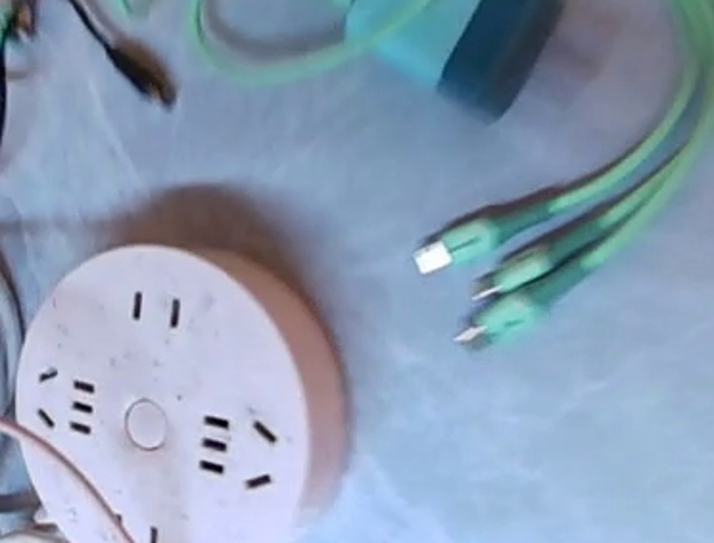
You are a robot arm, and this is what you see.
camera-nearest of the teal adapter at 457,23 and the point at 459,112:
the teal adapter at 457,23
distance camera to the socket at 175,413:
0.218 m
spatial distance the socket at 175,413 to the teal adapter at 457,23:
0.127 m
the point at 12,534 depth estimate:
0.257 m
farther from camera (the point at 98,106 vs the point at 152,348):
the point at 98,106
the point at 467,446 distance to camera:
0.218 m
